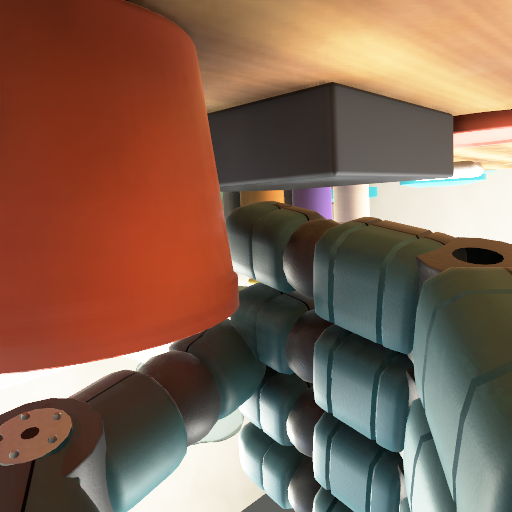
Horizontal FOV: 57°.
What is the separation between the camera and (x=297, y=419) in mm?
147

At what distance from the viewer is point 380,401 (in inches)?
4.47

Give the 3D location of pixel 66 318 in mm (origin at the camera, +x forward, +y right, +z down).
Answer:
(80, -32, 11)

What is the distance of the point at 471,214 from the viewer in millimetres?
2155

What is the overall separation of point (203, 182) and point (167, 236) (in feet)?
0.059

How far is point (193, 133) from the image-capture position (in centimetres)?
10.2

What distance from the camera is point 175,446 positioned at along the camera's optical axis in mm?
125

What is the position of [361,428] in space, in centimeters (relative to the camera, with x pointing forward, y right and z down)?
(12.2, 2.7, 4.4)

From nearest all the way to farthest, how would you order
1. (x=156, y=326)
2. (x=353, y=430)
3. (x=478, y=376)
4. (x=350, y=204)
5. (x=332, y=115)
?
(x=478, y=376)
(x=156, y=326)
(x=353, y=430)
(x=332, y=115)
(x=350, y=204)

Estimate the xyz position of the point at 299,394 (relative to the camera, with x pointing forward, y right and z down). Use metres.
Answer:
(0.153, 0.014, 0.045)

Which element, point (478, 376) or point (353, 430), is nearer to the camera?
point (478, 376)

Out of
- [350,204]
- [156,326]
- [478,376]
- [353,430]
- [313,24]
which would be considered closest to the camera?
[478,376]

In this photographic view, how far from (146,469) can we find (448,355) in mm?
82

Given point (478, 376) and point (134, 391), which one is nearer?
point (478, 376)

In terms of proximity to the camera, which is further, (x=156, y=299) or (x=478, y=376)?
(x=156, y=299)

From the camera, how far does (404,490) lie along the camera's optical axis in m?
0.117

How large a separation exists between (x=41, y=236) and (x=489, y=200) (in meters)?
2.297

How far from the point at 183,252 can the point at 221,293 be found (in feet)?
0.047

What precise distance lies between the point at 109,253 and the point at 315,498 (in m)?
0.110

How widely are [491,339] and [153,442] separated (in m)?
0.087

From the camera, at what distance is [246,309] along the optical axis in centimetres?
15.1

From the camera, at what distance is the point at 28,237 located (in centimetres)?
7.8

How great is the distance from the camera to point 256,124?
184 mm
